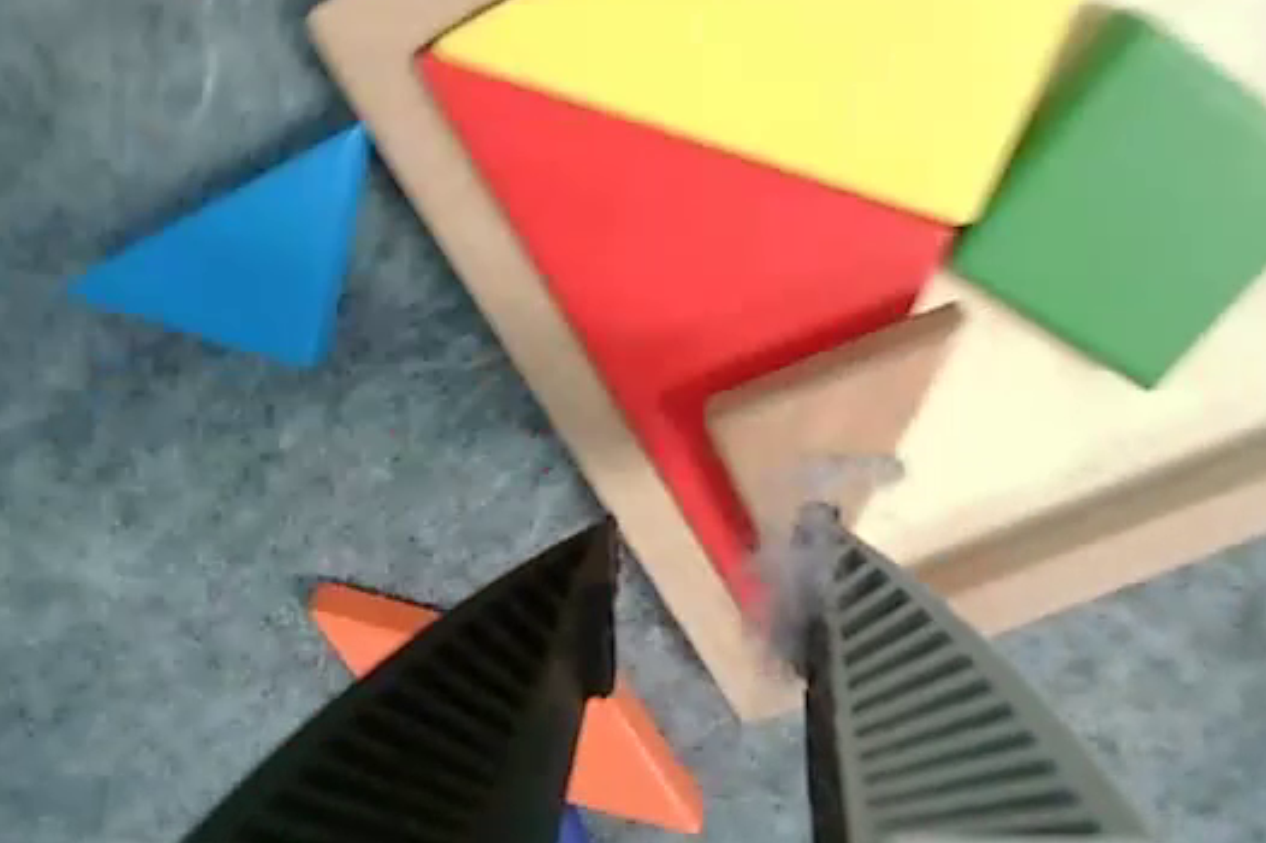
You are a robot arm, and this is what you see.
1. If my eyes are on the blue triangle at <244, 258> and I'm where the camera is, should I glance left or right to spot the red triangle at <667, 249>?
right
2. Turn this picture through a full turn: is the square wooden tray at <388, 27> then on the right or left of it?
left
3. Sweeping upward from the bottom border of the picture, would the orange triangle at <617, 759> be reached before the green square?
yes
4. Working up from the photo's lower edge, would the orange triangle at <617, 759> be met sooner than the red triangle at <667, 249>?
yes
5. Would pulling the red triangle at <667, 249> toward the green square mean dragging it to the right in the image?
yes
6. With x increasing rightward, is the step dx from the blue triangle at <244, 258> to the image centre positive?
yes
